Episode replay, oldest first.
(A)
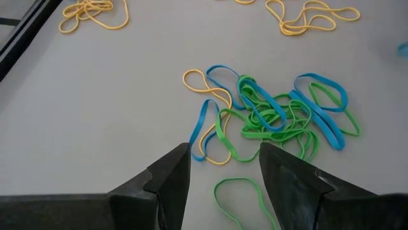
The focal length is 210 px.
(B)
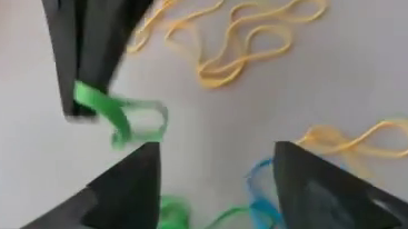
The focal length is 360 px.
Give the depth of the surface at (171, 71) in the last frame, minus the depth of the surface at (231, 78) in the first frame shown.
4.1 centimetres
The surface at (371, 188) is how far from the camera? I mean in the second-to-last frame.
20.6 centimetres
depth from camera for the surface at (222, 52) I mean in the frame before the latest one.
29.4 centimetres
